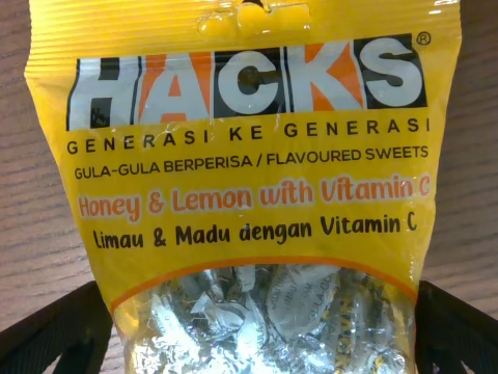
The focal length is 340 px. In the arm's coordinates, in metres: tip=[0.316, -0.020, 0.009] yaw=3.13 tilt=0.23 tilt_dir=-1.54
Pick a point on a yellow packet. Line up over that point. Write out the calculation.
Yellow packet: pixel (242, 117)
Going straight down, the gripper lands at: (255, 309)
Gap right in the picture ≈ -0.003 m
Gap up in the picture ≈ 0.053 m
Picture right, in the arm's axes = (cos(yaw), sin(yaw)) = (cos(3.13), sin(3.13)) = (-1.000, 0.012)
Picture up, in the arm's axes = (-sin(yaw), cos(yaw)) = (-0.012, -1.000)
Move = gap right * picture right + gap up * picture up = -0.003 * (-1.000, 0.012) + 0.053 * (-0.012, -1.000) = (0.002, -0.053) m
New position = tip + move = (0.316, -0.020) + (0.002, -0.053) = (0.318, -0.073) m
Length of the move = sqrt(0.002^2 + (-0.053)^2) = 0.053 m
Lined up before the move (within 0.02 m)? 0.053 >= 0.02, so no
